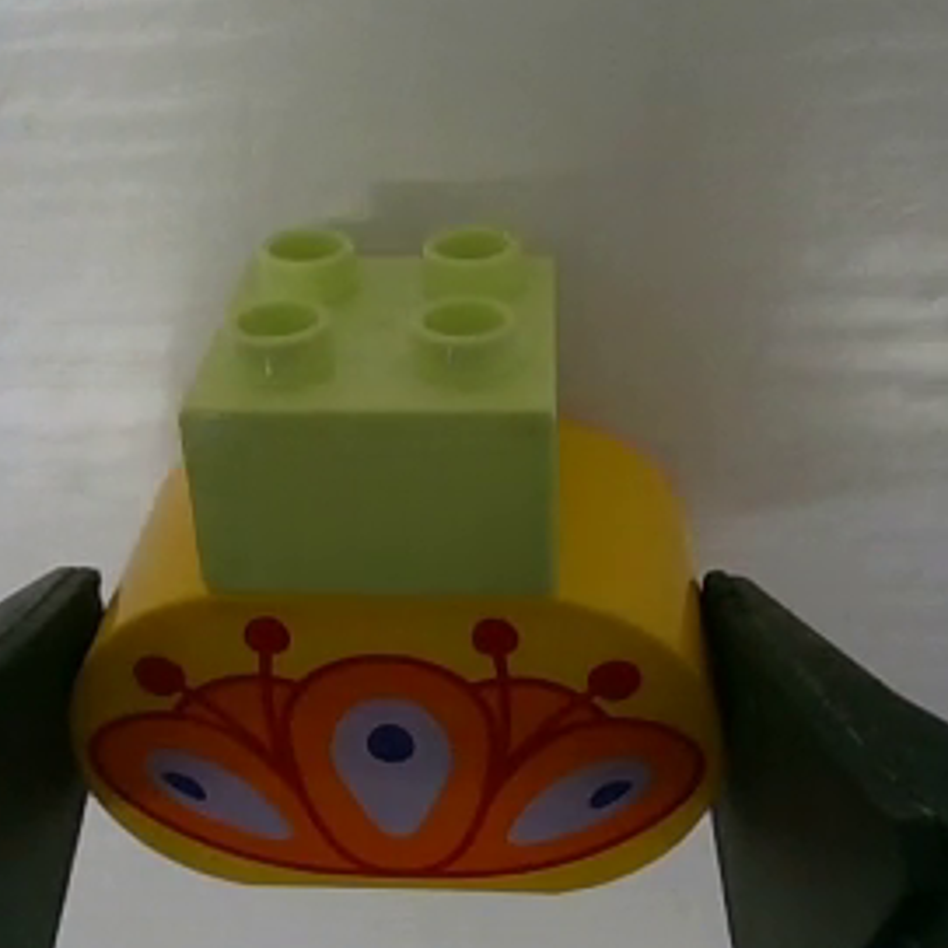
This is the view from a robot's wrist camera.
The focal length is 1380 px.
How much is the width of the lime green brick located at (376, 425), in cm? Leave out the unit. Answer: 3.0
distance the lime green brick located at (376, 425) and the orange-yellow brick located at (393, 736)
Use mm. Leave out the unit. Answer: 32
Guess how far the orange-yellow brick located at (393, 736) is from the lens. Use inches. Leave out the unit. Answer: 5.0
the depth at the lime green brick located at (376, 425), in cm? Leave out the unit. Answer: 11.1
